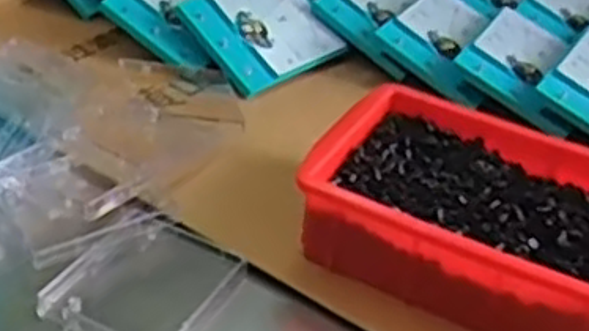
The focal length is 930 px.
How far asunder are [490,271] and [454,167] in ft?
0.328

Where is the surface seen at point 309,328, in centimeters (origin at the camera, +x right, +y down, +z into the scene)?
(0.8, 9.2, 53.2)

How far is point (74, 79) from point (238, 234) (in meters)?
0.172

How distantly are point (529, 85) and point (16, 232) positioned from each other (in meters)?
0.380

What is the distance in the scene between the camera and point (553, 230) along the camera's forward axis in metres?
0.556

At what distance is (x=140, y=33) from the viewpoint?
2.371 ft

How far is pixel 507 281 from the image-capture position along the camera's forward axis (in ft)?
1.637

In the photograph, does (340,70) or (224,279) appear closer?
(224,279)

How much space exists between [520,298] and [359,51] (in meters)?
0.308

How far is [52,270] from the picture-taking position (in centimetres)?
53.9

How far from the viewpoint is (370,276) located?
54.6cm

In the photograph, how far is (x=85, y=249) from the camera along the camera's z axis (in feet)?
1.806

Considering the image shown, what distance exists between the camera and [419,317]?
1.754 feet

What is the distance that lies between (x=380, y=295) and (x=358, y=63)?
263mm

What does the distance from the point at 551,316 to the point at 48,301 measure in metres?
0.273

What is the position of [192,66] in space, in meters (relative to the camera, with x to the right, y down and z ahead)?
(-0.079, -0.076, 0.717)

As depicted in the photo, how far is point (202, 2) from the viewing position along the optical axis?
2.397 ft

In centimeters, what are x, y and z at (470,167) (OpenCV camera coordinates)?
(10.7, 0.1, 58.6)

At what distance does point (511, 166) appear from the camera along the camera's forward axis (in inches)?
23.47
